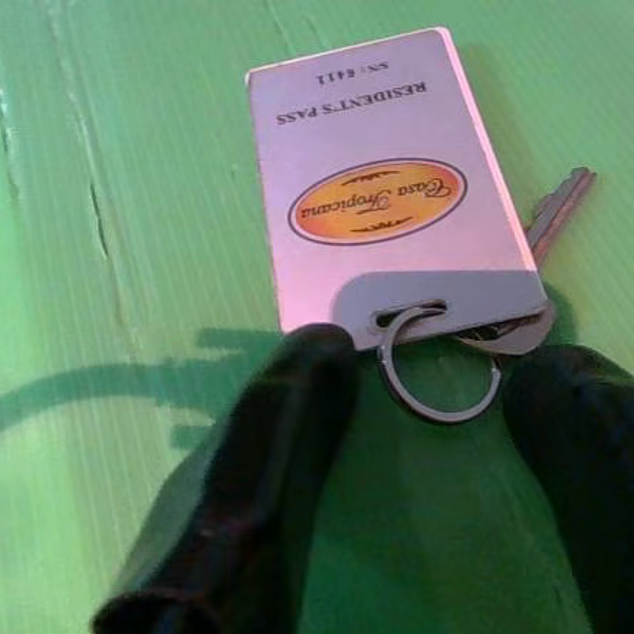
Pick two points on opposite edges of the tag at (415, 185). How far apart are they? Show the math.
True size ≈ 5.0 cm
Opposite edges: (267, 220), (498, 167)
Apparent size = √((498 − 267)² + (220 − 167)²) = 237 px
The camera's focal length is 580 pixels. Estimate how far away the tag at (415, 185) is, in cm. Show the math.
Distance = focal length × true size / apparent size = 580 × 5.0 / 237 = 12.2 cm
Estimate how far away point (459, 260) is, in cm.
11.2
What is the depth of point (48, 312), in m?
0.12
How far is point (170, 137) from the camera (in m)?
0.14
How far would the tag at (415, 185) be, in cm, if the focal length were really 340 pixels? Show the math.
Distance = focal length × true size / apparent size = 340 × 5.0 / 237 = 7.2 cm
